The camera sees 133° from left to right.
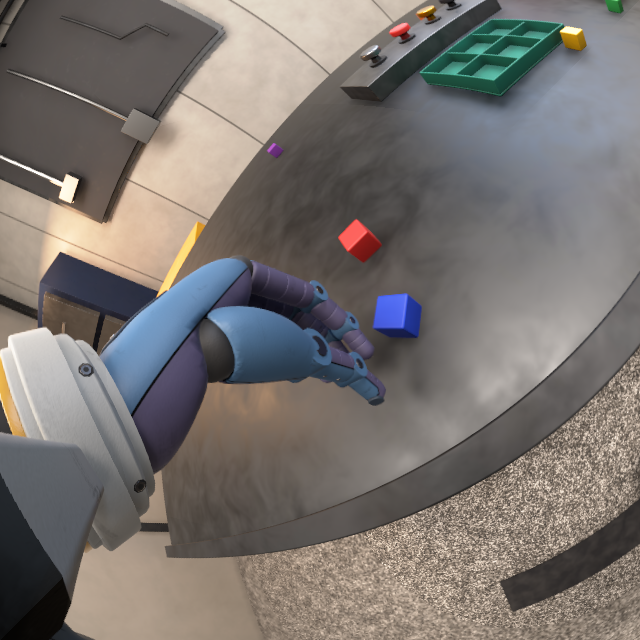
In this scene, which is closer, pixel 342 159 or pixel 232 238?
pixel 342 159

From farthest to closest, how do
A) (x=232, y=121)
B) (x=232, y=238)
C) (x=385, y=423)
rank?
(x=232, y=121) > (x=232, y=238) > (x=385, y=423)

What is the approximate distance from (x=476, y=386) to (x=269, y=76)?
1716 mm

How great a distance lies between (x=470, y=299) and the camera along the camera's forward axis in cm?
18.7

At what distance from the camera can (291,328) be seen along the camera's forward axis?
4.30 inches

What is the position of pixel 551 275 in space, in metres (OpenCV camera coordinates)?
(0.162, -0.031, 0.143)

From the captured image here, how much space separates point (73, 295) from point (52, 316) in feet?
0.715

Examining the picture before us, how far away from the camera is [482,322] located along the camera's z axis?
0.574 feet

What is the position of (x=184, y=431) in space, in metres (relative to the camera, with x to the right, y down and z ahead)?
(-0.039, 0.032, 0.068)

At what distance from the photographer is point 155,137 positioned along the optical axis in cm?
111.8

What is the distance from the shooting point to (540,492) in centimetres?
56.8

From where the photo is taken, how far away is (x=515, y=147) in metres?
0.179

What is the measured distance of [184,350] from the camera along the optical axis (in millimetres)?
72

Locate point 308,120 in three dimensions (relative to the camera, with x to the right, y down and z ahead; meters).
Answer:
(-0.029, -0.500, 0.564)

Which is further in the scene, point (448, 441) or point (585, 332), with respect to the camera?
point (448, 441)

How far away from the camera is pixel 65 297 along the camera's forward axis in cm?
115.5

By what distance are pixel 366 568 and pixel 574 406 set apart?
1306mm

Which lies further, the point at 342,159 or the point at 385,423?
the point at 342,159

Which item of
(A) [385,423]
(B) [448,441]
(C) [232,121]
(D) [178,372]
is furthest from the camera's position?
(C) [232,121]

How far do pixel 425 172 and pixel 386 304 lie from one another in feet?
0.548

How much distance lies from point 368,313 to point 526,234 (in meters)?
0.158

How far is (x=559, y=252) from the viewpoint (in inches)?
5.54

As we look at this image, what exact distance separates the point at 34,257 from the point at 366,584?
112.02 inches
